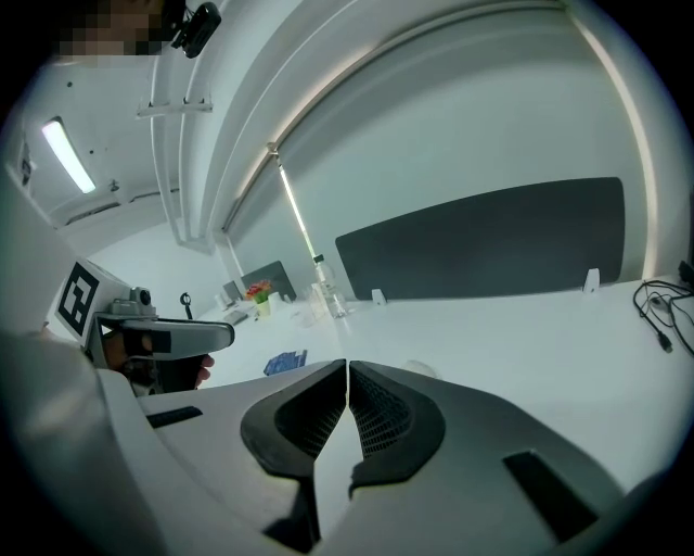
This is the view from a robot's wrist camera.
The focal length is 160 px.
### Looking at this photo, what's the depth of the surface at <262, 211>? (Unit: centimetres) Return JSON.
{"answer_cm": 124.5}

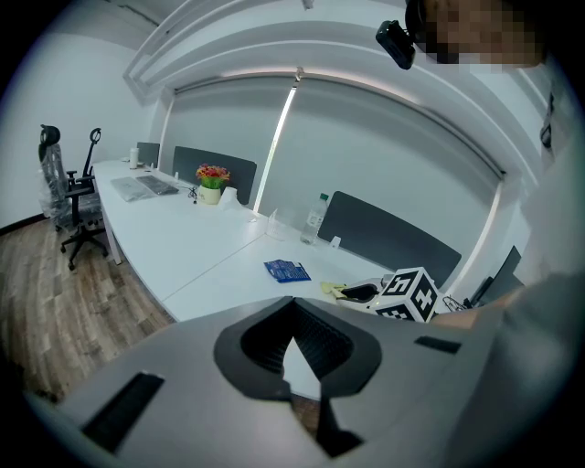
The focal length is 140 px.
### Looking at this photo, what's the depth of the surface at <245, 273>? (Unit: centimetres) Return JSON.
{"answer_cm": 31.9}

